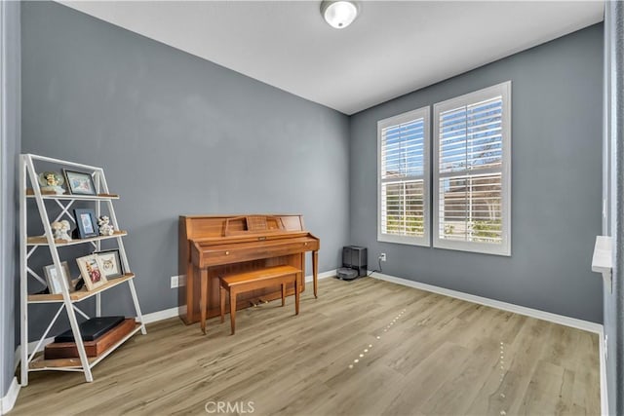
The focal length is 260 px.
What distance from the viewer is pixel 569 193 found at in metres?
2.39

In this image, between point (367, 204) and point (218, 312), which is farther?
point (367, 204)

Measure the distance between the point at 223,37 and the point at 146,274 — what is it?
2.33 meters

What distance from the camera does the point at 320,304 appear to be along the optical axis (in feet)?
9.61

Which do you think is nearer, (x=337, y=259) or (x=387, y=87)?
(x=387, y=87)

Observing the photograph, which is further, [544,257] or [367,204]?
[367,204]

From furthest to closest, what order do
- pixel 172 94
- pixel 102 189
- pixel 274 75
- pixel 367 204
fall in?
pixel 367 204, pixel 274 75, pixel 172 94, pixel 102 189

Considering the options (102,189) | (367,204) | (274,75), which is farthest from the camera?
(367,204)

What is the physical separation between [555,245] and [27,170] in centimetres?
426

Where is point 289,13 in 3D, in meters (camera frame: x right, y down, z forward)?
(-0.19, -1.59, 2.13)

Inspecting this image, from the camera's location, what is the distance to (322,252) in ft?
13.1

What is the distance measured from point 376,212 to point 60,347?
11.8 ft

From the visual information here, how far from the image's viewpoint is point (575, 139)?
92.8 inches

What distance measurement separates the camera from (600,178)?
7.36 feet

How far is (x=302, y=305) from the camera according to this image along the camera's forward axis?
9.51 feet

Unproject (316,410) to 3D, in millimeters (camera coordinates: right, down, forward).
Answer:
(24, 1093, 1408)

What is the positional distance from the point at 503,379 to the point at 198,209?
2878mm

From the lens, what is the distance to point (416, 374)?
171 cm

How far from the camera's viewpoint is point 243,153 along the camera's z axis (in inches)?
123

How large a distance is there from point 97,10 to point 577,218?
449 cm

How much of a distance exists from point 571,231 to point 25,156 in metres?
4.24

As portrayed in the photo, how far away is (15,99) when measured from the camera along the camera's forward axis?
5.25ft

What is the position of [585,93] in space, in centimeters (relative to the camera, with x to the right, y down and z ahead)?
(243, -102, 232)
